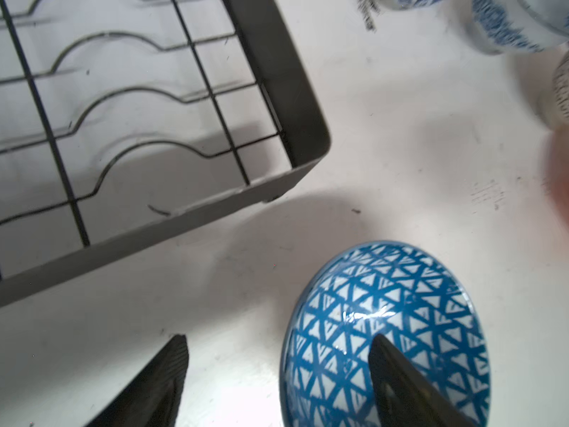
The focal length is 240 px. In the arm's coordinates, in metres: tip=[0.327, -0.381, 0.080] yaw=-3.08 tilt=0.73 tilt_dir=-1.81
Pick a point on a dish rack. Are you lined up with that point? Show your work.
Dish rack: pixel (189, 171)
Spot straight below the gripper: (248, 314)
Offset right in the picture ≈ -0.042 m
Offset up in the picture ≈ 0.088 m
Picture right, in the arm's axes = (cos(yaw), sin(yaw)) = (cos(-3.08), sin(-3.08)) = (-0.998, -0.062)
Picture up, in the arm's axes = (-sin(yaw), cos(yaw)) = (0.062, -0.998)
Move = offset right × picture right + offset up × picture up = -0.042 × (-0.998, -0.062) + 0.088 × (0.062, -0.998) = (0.047, -0.085) m
Goal = tip + move = (0.327, -0.381) + (0.047, -0.085) = (0.374, -0.466) m
Distance to move = √(0.047² + (-0.085)²) = 0.097 m
Lined up (within 0.02 m)? 0.097 ≥ 0.02, so no
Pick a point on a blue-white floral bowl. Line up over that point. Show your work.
Blue-white floral bowl: pixel (383, 289)
Spot straight below the gripper: (248, 314)
Offset right in the picture ≈ 0.086 m
Offset up in the picture ≈ 0.014 m
Picture right, in the arm's axes = (cos(yaw), sin(yaw)) = (cos(-3.08), sin(-3.08)) = (-0.998, -0.062)
Picture up, in the arm's axes = (-sin(yaw), cos(yaw)) = (0.062, -0.998)
Move = offset right × picture right + offset up × picture up = 0.086 × (-0.998, -0.062) + 0.014 × (0.062, -0.998) = (-0.085, -0.019) m
Goal = tip + move = (0.327, -0.381) + (-0.085, -0.019) = (0.242, -0.400) m
Distance to move = √((-0.085)² + (-0.019)²) = 0.087 m
Lined up before moving (within 0.02 m)? 0.087 ≥ 0.02, so no
